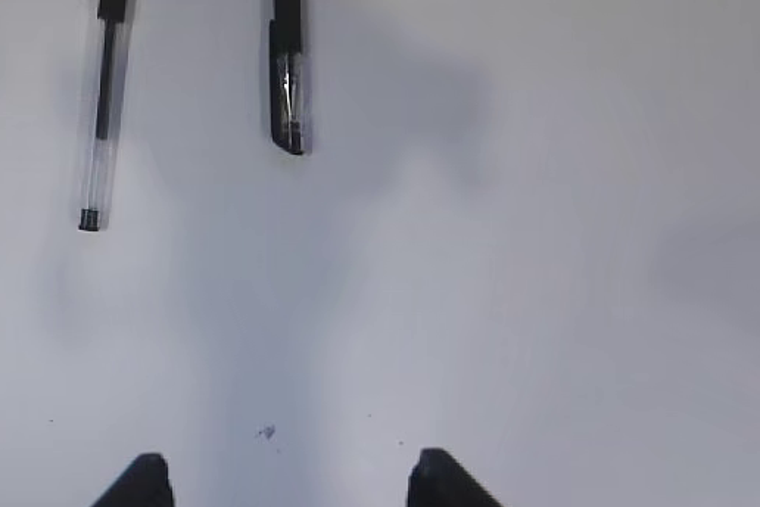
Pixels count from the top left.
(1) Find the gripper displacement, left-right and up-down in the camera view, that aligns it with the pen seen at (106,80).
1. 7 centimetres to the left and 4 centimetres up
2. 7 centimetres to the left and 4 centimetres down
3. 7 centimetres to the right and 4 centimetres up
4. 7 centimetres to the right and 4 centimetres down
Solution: 1.
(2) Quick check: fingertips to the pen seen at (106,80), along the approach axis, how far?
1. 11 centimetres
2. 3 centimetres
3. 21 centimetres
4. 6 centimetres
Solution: 3.
